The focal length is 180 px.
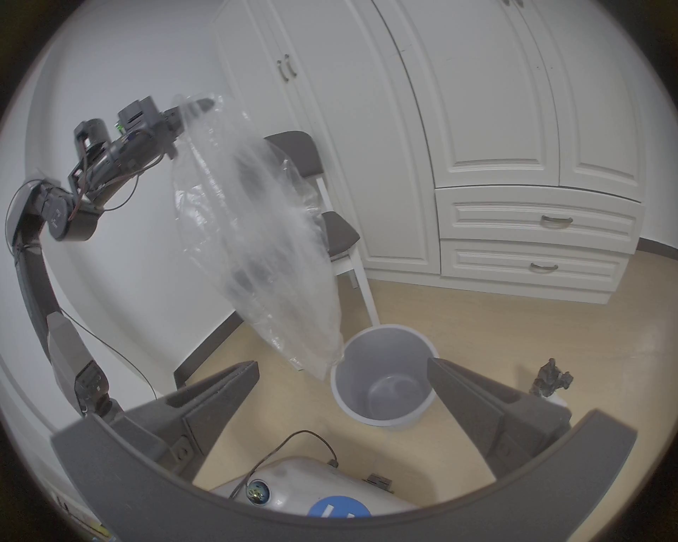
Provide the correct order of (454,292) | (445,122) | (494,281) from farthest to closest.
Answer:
(454,292), (494,281), (445,122)

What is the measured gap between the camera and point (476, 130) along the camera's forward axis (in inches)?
13.69

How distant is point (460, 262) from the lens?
630 millimetres

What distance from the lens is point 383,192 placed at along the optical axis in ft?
2.09

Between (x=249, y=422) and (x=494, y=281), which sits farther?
(x=494, y=281)

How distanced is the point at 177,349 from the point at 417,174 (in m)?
1.35

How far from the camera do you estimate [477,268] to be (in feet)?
1.96

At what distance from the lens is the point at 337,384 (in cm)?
35.3

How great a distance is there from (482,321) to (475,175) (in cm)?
49.9

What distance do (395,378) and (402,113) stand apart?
0.81 metres

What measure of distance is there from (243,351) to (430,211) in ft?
3.48

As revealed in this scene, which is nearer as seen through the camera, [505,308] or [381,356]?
[381,356]

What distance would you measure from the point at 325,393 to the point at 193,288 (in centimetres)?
83.3

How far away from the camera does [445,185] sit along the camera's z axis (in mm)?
499

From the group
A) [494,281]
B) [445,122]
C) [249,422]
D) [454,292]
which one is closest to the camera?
[445,122]

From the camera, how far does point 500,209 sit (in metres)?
0.43

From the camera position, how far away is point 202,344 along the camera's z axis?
840mm

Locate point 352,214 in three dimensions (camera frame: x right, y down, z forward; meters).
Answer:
(0.060, -0.250, 0.774)

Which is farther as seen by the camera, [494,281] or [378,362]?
[494,281]

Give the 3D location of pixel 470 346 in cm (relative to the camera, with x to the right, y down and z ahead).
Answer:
(43.9, 25.0, 50.6)

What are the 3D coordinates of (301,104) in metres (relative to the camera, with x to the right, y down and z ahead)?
(-0.146, -0.645, 0.549)

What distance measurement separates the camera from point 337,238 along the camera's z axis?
44.0 centimetres

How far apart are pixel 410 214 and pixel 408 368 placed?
0.52 meters
